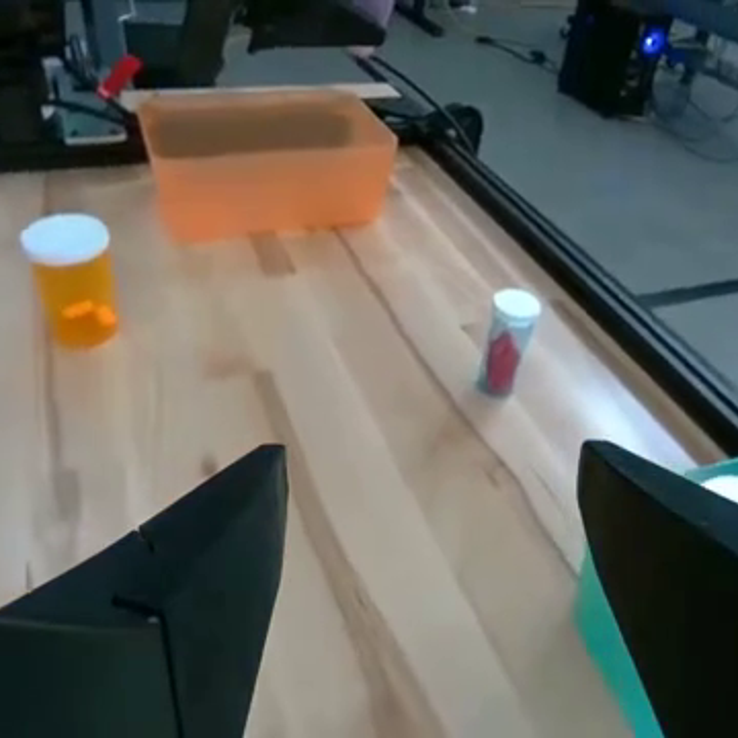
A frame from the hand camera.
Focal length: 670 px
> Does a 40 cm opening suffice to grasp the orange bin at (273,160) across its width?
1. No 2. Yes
2
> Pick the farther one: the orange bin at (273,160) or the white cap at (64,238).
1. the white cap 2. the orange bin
2
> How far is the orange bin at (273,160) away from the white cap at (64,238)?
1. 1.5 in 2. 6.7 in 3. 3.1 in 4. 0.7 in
2
